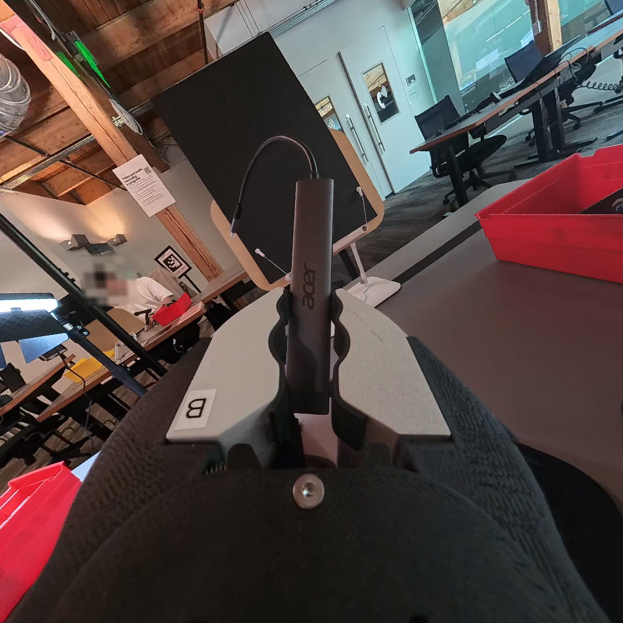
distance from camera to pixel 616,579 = 15.9 cm
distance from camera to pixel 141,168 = 226.5 cm
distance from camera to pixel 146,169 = 227.5 cm
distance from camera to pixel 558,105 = 244.4 cm
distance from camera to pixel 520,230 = 41.6 cm
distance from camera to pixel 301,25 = 390.5 cm
